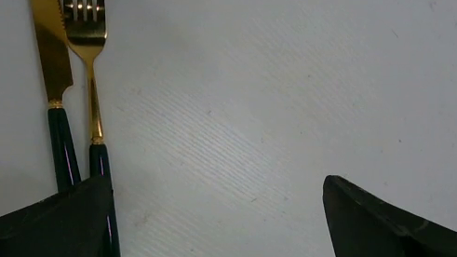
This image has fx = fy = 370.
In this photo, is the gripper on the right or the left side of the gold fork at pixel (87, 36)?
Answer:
right
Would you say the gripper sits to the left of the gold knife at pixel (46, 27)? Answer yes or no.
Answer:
no
